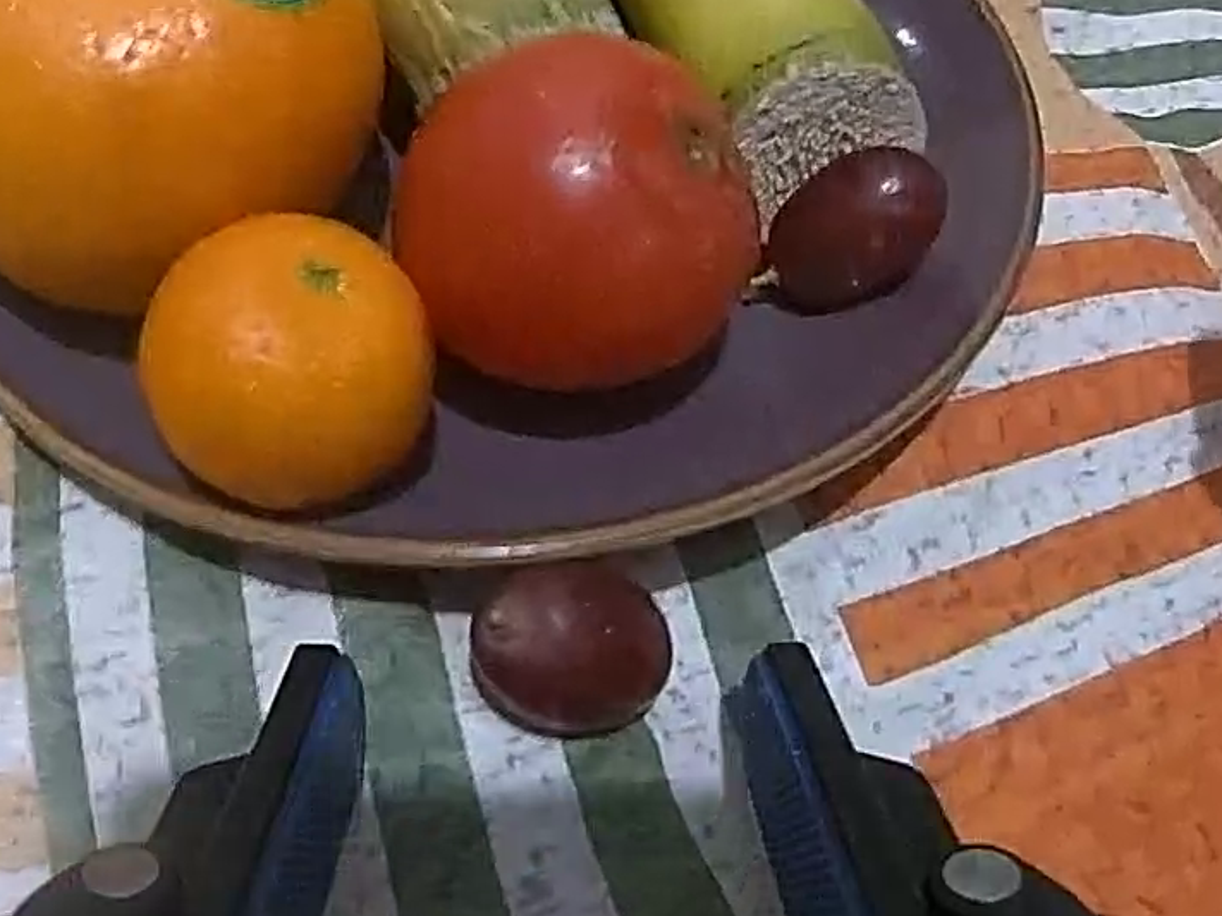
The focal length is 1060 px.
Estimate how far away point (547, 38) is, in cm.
12.5
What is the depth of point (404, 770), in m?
0.12
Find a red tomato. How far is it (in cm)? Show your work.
Position in the image: (569, 198)
Opposite edges: (508, 52), (635, 381)
Size in the image = sqrt((635 - 508)**2 + (381 - 52)**2) = 353 px
Physical size ~ 4.2 cm
Depth = focal length * physical size / size in the image = 1060 * 4.2 / 353 = 12.6 cm
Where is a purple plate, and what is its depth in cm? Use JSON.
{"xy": [789, 401], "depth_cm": 13.7}
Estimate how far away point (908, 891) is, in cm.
7.7
